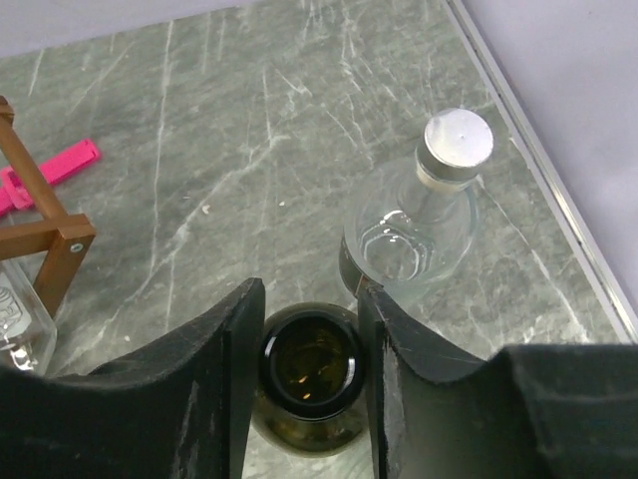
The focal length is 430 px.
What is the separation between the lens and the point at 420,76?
0.496 m

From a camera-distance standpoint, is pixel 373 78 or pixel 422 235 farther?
pixel 373 78

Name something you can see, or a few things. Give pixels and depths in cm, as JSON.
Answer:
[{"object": "white cap", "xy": [459, 138], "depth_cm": 19.8}, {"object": "pink clip", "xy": [75, 160], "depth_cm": 44.6}]

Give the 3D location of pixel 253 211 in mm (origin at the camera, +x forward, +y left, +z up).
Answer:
(438, 66, 29)

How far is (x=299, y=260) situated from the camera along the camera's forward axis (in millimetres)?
421

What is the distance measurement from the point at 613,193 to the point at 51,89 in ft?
2.007

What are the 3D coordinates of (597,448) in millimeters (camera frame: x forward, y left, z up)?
(29, -19, -14)

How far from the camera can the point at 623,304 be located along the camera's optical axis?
415 millimetres

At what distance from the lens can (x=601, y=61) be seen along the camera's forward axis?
15.57 inches

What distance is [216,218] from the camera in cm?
43.5

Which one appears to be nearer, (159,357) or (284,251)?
(159,357)

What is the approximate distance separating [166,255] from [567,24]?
45.7cm

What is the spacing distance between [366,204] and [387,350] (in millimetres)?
213

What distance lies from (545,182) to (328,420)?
0.423 m

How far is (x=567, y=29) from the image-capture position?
42.3 centimetres

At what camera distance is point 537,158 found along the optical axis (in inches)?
18.33

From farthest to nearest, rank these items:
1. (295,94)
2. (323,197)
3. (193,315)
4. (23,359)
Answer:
1. (295,94)
2. (323,197)
3. (193,315)
4. (23,359)

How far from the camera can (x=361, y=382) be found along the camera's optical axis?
0.123 m
